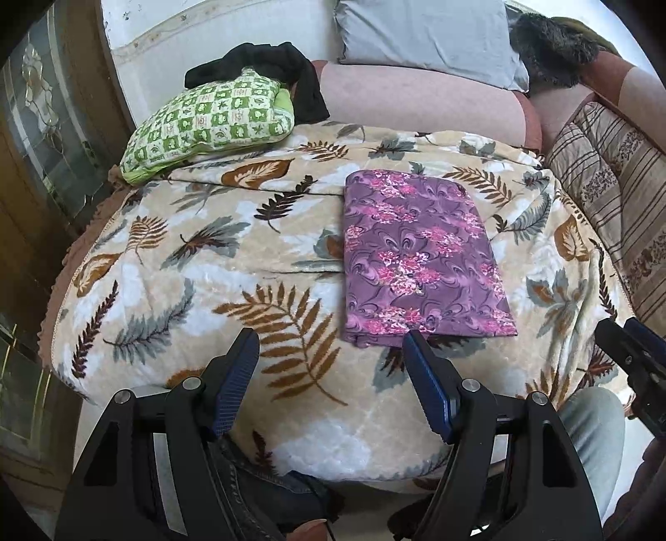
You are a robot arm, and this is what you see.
Question: quick check: the black garment near (266, 61) or point (431, 190) closer to cam? Tell me briefly.
Answer: That's point (431, 190).

Question: Does the camera see point (192, 301) from a shorter distance than the green checked pillow near (208, 120)?
Answer: yes

Question: Which is the closer of the two, point (113, 199) or point (136, 358)? Tell me briefly.
Answer: Looks like point (136, 358).

Question: Report the depth value at point (134, 136). Roughly is fine. Tell me briefly.
Answer: The depth is 49 cm.

Question: Please tell me whether point (366, 306) or point (425, 143) is farther from the camera. Tell me briefly.
Answer: Probably point (425, 143).

